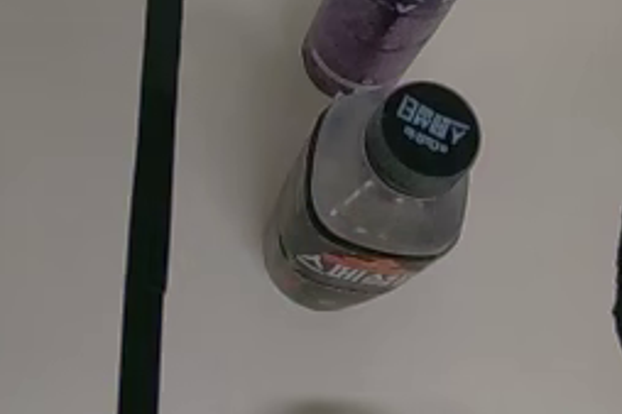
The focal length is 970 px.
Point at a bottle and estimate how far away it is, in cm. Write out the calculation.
Pixel: (370, 207)
Edge pixels: (294, 164), (458, 229)
Apparent span = √((458 - 294)² + (229 - 164)²) = 176 px
Physical span ≈ 7.2 cm
Depth = focal length × physical span / apparent span = 970 × 7.2 / 176 = 39.7 cm
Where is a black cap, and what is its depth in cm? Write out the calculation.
Pixel: (424, 138)
Edge pixels: (382, 179), (462, 99)
Apparent span = √((462 - 382)² + (179 - 99)²) = 113 px
Physical span ≈ 4.2 cm
Depth = focal length × physical span / apparent span = 970 × 4.2 / 113 = 36.1 cm
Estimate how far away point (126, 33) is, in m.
0.509
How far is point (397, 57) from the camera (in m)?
0.484
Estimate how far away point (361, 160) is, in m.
0.364
